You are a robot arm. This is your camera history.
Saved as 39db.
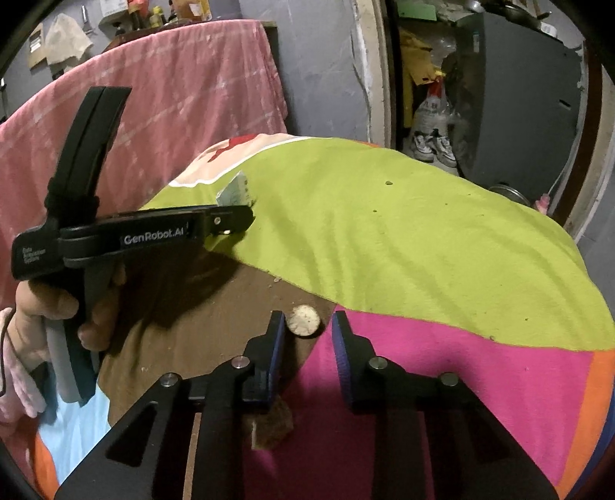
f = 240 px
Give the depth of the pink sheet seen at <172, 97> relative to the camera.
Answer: Somewhere near 259 mm.
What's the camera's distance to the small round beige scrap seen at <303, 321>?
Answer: I'd estimate 121 mm.
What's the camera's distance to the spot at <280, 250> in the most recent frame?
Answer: I'd say 160 mm.
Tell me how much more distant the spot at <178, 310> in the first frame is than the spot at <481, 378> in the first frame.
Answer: That's about 63 mm.
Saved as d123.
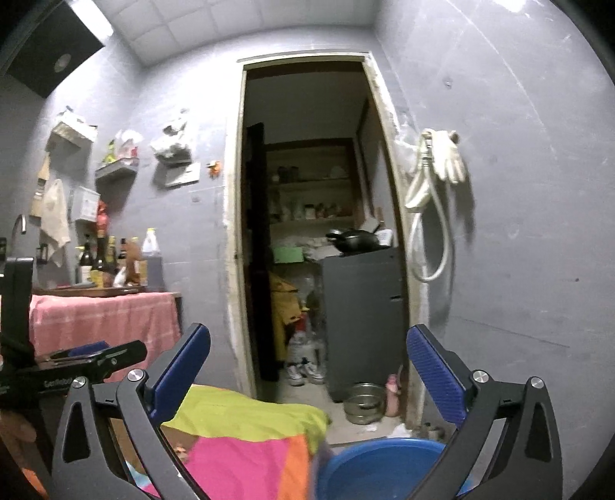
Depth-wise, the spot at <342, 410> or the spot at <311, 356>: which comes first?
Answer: The spot at <342, 410>.
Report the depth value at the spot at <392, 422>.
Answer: Around 889 mm.
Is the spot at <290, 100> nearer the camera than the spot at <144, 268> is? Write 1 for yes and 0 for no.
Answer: 0
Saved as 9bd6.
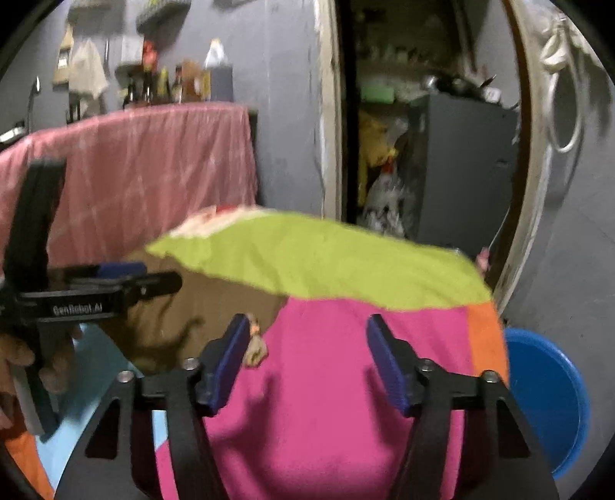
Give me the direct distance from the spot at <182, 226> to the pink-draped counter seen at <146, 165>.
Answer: They're about 138 mm apart.
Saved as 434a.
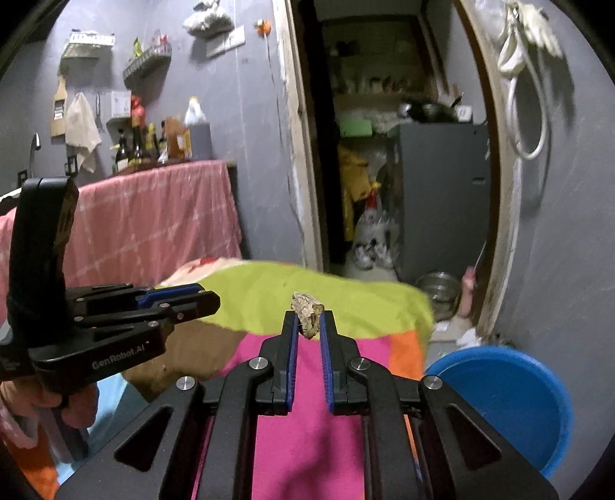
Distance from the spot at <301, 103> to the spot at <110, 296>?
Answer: Best guess: 761 mm.
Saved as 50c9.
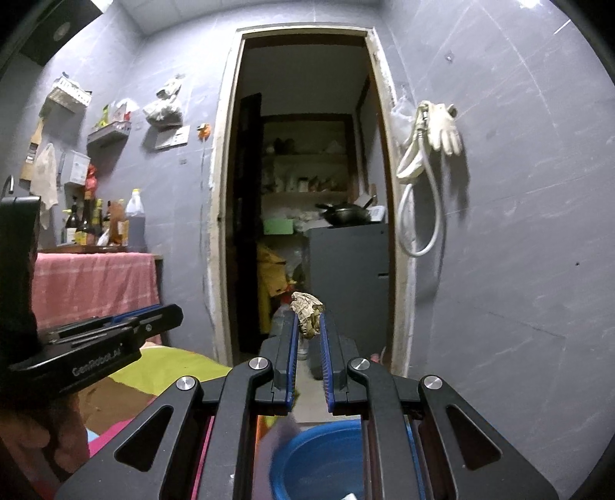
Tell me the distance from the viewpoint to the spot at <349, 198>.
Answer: About 2099 mm from the camera.
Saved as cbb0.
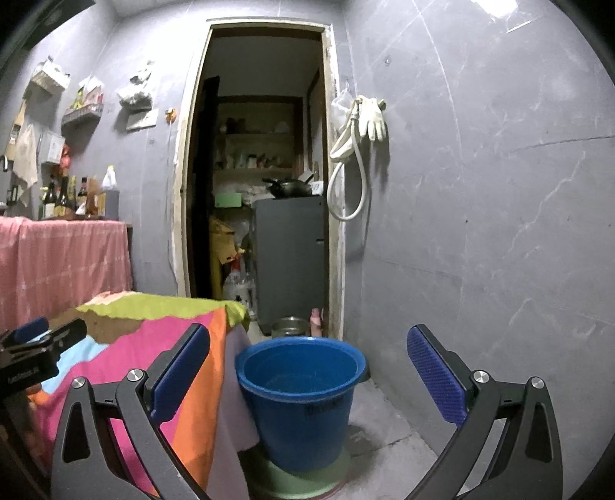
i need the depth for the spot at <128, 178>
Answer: Approximately 815 mm.
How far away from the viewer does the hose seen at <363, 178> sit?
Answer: It's roughly 919 mm from the lens.
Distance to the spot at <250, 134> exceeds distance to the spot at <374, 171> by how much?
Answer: 1174 mm farther.
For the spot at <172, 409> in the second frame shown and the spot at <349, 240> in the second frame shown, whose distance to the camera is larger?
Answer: That's the spot at <349, 240> in the second frame shown.
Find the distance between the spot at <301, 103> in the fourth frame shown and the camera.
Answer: Approximately 660 mm.
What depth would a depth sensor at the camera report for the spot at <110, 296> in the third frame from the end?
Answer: Around 134 mm.
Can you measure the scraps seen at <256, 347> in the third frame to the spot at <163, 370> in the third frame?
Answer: I'd say 79 mm.
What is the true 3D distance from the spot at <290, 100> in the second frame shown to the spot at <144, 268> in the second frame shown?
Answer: 1567 mm
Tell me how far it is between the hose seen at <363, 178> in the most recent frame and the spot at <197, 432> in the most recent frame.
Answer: Around 966 mm.
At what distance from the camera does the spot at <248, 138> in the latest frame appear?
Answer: It's about 2121 mm away.
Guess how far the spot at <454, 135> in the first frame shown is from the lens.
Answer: 1003 mm, roughly.
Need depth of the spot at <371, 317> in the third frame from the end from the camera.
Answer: Around 245 mm.
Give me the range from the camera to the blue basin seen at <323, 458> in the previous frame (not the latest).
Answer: Maybe 343 mm.
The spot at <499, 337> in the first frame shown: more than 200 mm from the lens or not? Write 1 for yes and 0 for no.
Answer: 0
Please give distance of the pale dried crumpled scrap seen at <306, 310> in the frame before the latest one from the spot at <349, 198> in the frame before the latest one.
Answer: approx 2089 mm
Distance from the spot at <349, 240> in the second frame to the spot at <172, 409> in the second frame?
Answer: About 1427 mm.
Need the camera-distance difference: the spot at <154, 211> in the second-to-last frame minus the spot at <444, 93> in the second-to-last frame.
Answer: By about 244 mm.
